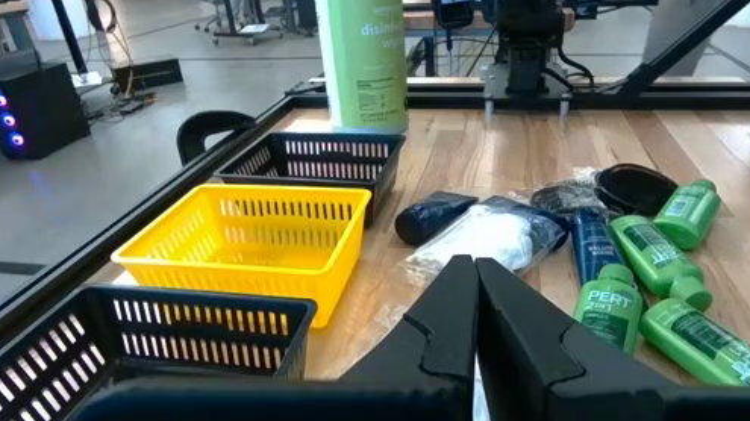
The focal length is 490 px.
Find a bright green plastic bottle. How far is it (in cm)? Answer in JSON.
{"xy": [611, 302], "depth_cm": 30.2}
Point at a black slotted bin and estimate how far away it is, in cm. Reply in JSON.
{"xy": [291, 158], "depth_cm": 53.3}
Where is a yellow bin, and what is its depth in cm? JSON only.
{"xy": [247, 238], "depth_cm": 42.0}
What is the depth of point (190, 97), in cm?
389.3
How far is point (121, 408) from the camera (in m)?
0.035
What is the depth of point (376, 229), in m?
0.447
